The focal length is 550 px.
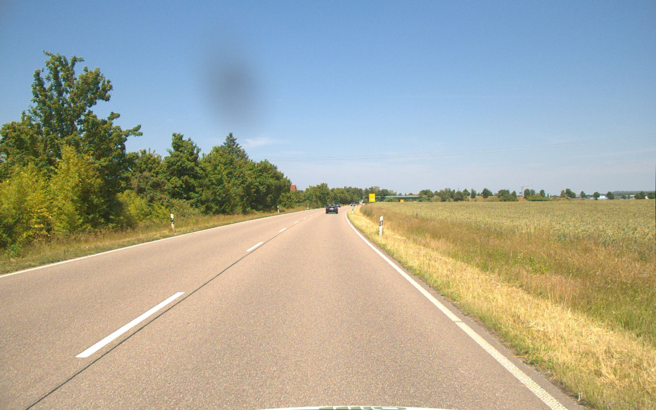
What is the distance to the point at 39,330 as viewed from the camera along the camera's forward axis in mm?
6548

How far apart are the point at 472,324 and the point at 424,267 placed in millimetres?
5512

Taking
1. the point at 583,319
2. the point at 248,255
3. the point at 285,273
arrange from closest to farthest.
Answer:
1. the point at 583,319
2. the point at 285,273
3. the point at 248,255

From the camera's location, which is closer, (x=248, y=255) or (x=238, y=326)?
(x=238, y=326)

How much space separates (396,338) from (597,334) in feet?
8.62

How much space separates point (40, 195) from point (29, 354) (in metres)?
19.2

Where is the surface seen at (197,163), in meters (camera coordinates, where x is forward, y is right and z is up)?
(47.56, -11.68, 3.16)

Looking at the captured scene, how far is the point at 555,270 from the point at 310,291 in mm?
6223

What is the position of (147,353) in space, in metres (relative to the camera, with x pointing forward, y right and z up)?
(5.62, -1.90, -1.47)

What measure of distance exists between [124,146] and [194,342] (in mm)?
25384

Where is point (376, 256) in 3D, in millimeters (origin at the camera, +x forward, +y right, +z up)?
(16197, 1264, -1525)

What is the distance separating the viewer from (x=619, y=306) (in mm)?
8034

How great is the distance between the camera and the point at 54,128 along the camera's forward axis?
25.7 m

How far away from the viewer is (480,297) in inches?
345

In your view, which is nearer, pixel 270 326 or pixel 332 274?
pixel 270 326

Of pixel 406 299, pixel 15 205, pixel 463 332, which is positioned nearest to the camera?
pixel 463 332

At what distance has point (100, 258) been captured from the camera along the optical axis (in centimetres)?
1460

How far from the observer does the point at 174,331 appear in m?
6.55

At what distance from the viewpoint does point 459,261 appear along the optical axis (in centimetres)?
1551

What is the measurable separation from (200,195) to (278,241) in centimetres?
2649

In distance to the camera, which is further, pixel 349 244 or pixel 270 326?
pixel 349 244

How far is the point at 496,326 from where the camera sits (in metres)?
6.81

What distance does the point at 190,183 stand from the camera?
45843 mm
